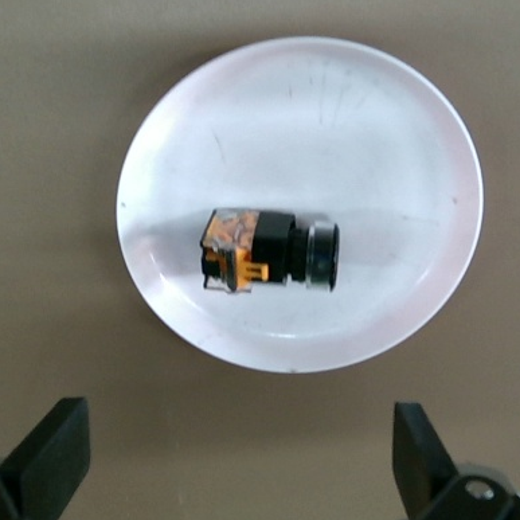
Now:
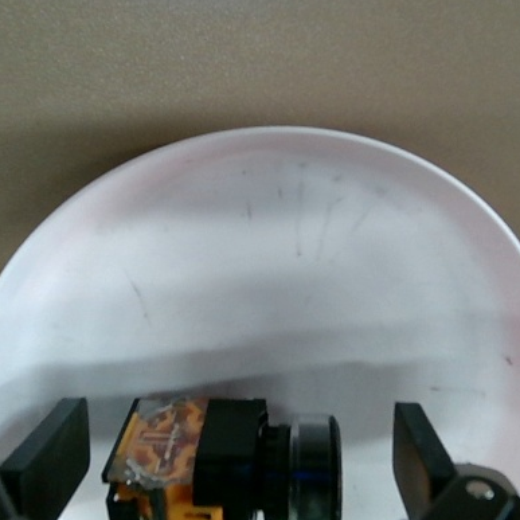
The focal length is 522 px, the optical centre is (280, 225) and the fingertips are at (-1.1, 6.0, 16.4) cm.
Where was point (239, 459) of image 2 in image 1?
[279, 239]
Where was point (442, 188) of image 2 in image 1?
[414, 83]
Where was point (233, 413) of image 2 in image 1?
[275, 216]
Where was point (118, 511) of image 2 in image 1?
[208, 265]
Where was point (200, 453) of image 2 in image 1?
[256, 235]
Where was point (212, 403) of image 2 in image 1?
[262, 213]
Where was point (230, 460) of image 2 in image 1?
[273, 240]
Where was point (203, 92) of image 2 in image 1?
[264, 10]
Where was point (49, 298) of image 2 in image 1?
[164, 144]
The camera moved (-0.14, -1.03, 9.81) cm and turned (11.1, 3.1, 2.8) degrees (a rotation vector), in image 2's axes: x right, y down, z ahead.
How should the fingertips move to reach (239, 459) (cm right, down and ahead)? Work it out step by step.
Same point in image 1: (279, 239)
Lens distortion: small
Without the rotation = (279, 239) rotated by (-11.1, -3.1, -2.8) degrees = (254, 343)
Disparity in y = 343 - 459 = -116 px
Pixels from centre = 343 - 225 = 118 px
Depth = (focal length * move down - pixels from centre * move ahead) / disparity = (522 * (-1.03) - 118 * 9.81) / (-116) = (-537.66 - 1157.58) / (-116) = -1695.24 / (-116) = 14.6 cm
Right of the camera = (x - centre x) * depth / focal length = (239 - 280) * 14.6 / 522 = -1.1 cm
Down from the camera = (y - centre y) * depth / focal length = (459 - 225) * 14.6 / 522 = 6.5 cm
Offset = (right, down, depth) - fingertips = (-1.1, 6.5, 14.6) - (-1.1, 6.0, 16.4) = (0.0, 0.5, -1.8) cm
Would closing now pinch that exact spot? yes
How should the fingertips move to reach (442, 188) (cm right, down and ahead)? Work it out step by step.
Same point in image 1: (414, 83)
Lens distortion: small
Without the rotation = (414, 83) rotated by (-11.1, -3.1, -2.8) degrees = (376, 183)
Disparity in x = 376 - 442 = -66 px
Pixels from centre = 376 - 280 = 96 px
Depth = (focal length * move right - pixels from centre * move ahead) / disparity = (522 * (-0.14) - 96 * 9.81) / (-66) = (-73.08 - 941.76) / (-66) = -1014.84 / (-66) = 15.4 cm
Right of the camera = (x - centre x) * depth / focal length = (442 - 280) * 15.4 / 522 = 4.8 cm
Down from the camera = (y - centre y) * depth / focal length = (188 - 225) * 15.4 / 522 = -1.1 cm
Offset = (right, down, depth) - fingertips = (4.8, -1.1, 15.4) - (-1.1, 6.0, 16.4) = (5.9, -7.1, -1.0) cm
Would closing now pinch that exact spot? no
